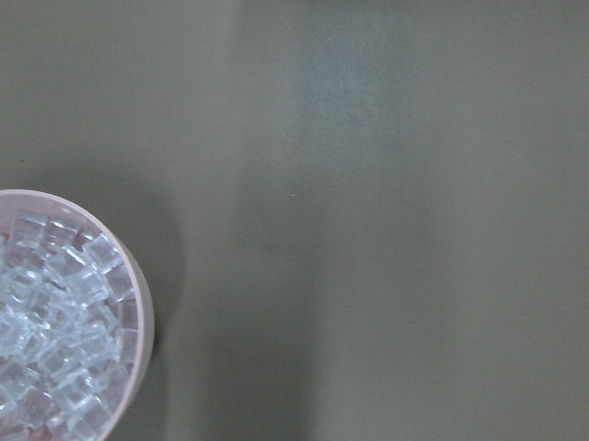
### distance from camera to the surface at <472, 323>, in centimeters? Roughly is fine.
Roughly 36 cm from the viewpoint.

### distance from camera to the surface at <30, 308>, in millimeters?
About 323 mm.

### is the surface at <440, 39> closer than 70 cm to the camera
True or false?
True

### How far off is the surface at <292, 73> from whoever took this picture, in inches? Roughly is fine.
That's 16 in.

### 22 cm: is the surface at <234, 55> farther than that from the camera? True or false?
True

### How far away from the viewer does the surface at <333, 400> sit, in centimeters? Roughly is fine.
It's 35 cm away.

